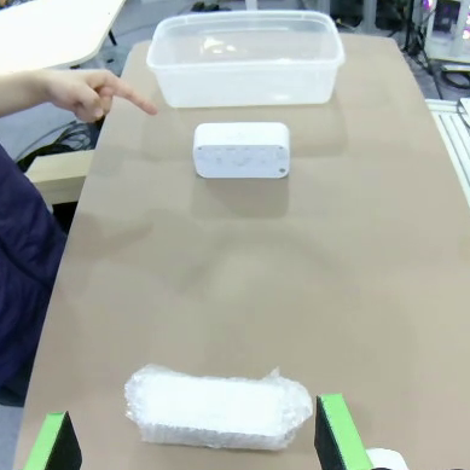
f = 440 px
Give me the width of the smooth white unwrapped clock at column 243, row 150, please.
I'd say 8.2 cm.
From the camera, how far is the smooth white unwrapped clock at column 243, row 150?
Approximately 57.9 cm.
Give an estimate of the overall length of the smooth white unwrapped clock at column 243, row 150.
13.4 cm.
